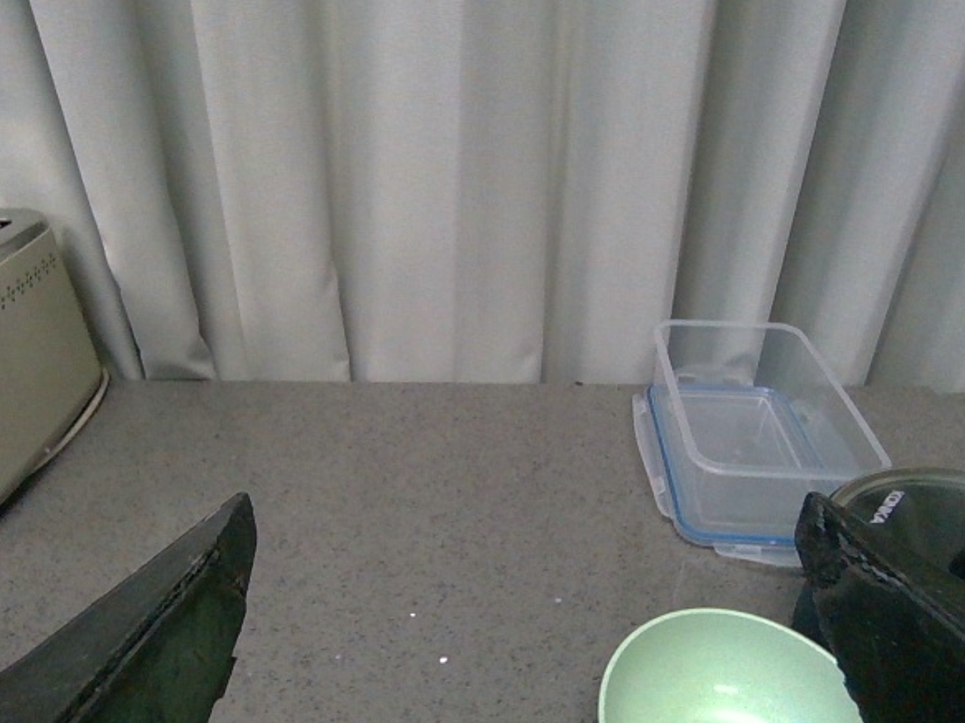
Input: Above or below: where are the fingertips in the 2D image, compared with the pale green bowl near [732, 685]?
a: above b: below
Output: a
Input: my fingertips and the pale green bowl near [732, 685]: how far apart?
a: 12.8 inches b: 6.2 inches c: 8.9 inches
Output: a
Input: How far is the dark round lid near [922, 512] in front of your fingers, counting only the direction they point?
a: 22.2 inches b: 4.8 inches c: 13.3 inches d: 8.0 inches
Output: d
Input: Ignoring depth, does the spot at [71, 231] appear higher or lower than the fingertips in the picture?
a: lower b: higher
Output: b
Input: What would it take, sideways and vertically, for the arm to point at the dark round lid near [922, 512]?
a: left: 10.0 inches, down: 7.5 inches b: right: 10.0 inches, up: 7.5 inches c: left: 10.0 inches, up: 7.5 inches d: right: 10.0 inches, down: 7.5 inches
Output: d
